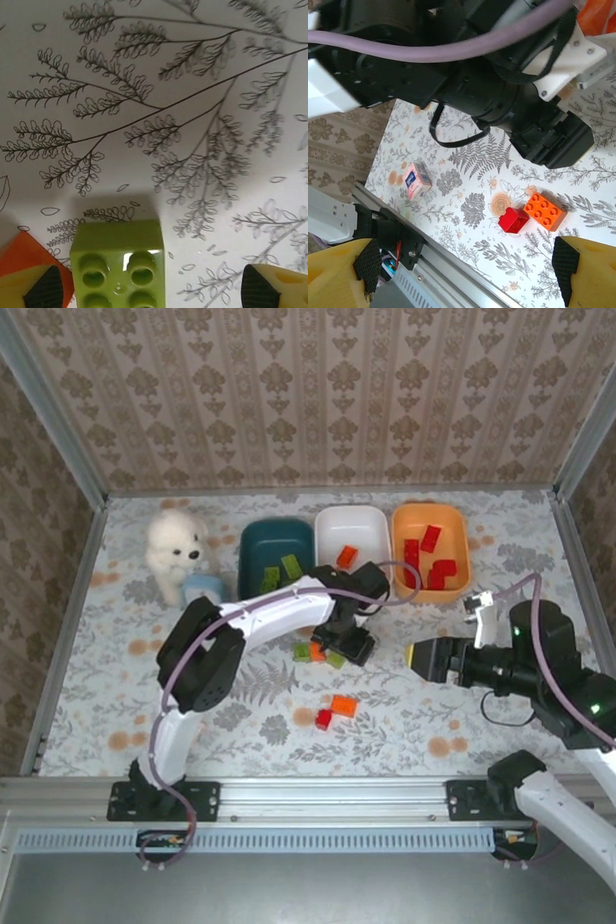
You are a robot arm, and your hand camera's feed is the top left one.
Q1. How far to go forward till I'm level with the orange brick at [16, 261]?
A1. Roughly 0.6 in

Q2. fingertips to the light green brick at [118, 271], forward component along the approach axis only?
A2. Roughly 0.4 in

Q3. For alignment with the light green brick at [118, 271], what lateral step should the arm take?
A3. Left 0.4 in

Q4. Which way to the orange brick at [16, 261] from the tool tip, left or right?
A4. Left

